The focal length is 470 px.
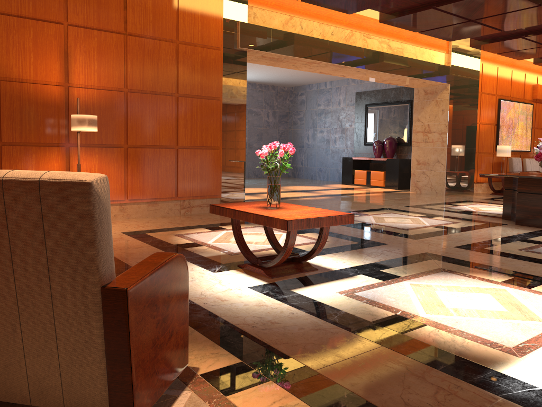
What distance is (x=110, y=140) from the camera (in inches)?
262

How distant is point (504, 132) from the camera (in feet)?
43.4

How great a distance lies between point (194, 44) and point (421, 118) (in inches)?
277

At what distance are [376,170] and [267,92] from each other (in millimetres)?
5488

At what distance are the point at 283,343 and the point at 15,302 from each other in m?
1.39

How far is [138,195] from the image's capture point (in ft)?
22.8

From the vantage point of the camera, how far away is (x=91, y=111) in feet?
21.2

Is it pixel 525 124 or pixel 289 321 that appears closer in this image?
pixel 289 321

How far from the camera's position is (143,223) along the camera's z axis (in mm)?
6554

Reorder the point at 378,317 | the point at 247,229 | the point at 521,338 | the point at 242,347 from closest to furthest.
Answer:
the point at 242,347
the point at 521,338
the point at 378,317
the point at 247,229

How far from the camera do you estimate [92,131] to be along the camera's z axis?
5673 mm

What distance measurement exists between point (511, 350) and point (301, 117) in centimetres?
1538

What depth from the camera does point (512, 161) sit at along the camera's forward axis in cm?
1289

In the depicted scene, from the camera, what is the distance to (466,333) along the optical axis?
2764 mm

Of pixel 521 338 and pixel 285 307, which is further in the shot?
pixel 285 307

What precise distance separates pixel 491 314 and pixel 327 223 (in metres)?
1.31

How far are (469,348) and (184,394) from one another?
1.54 m

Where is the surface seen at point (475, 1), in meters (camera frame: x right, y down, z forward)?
(3.00, -2.69, 6.89)

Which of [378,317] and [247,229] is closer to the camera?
[378,317]

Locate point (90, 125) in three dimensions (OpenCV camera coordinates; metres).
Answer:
(-2.17, -0.71, 5.64)

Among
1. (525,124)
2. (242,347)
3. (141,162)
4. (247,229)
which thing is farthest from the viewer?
(525,124)

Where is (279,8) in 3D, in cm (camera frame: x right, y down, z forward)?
(15, -312, 831)

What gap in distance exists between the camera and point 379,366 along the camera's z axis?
7.59ft
